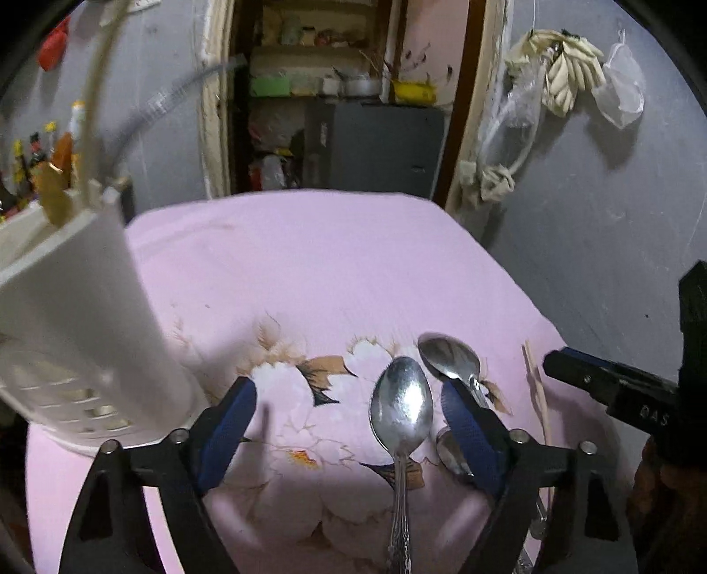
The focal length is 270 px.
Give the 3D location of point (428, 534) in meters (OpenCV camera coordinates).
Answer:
(0.038, 0.109, 0.093)

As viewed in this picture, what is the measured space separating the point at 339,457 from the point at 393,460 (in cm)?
2.8

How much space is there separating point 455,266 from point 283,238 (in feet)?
0.585

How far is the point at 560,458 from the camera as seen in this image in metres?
0.054

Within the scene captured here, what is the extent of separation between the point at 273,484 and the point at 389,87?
1.430 meters

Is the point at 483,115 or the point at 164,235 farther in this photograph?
the point at 483,115

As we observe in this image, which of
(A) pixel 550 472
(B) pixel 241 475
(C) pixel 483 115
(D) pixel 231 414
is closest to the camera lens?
(A) pixel 550 472

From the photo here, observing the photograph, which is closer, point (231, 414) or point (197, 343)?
point (231, 414)

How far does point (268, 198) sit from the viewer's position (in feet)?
1.035

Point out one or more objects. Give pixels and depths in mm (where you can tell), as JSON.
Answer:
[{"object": "white perforated utensil holder", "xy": [75, 336]}, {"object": "wooden chopstick", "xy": [538, 388], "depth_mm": 166}, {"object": "steel spoon", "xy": [400, 409], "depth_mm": 140}]

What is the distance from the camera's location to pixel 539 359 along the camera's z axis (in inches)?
7.46

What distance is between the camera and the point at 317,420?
139 millimetres

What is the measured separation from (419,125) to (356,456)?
45.92 inches

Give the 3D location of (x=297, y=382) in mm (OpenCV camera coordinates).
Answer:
(-30, 42, 150)

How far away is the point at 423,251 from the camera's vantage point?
0.926 feet

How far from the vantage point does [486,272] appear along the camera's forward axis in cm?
27.5

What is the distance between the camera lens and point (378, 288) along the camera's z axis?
22.7 cm

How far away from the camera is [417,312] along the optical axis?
8.37 inches
